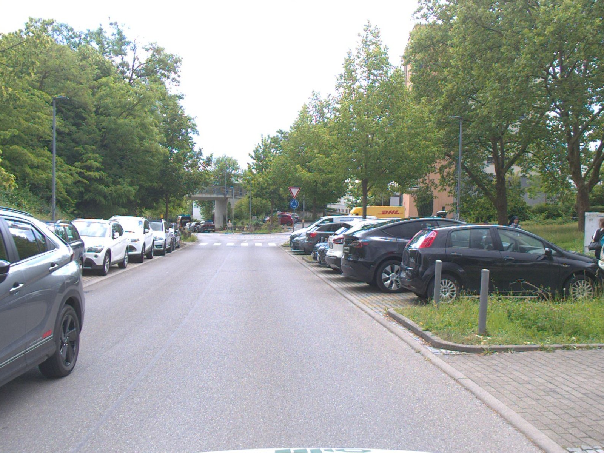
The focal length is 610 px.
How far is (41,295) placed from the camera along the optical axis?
542 centimetres

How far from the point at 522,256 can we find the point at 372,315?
309 cm

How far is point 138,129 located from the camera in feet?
114

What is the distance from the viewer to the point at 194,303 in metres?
12.1

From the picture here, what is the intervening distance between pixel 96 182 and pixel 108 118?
276 inches

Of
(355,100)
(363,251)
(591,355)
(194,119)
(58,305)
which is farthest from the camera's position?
(194,119)

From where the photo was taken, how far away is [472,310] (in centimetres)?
889

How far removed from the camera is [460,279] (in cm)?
1135

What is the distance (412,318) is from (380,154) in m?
15.5

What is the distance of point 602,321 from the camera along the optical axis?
8.13m

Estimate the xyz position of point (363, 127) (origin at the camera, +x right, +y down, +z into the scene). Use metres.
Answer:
(2.32, -3.56, 23.08)

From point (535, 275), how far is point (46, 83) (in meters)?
33.0

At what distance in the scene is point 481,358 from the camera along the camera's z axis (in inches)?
275

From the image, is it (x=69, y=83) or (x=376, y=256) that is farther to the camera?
(x=69, y=83)

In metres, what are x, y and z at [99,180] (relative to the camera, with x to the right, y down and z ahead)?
(-11.80, -2.56, 35.36)

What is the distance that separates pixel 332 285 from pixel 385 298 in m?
3.07

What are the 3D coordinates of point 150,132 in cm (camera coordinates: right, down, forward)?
(-926, -549, 3714)

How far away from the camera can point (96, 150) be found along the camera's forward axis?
113ft

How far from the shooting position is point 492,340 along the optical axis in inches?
300

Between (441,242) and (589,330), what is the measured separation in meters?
3.67

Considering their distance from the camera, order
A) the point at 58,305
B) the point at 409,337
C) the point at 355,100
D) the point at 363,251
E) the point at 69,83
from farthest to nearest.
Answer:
1. the point at 69,83
2. the point at 355,100
3. the point at 363,251
4. the point at 409,337
5. the point at 58,305

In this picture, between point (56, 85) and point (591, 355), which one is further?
point (56, 85)
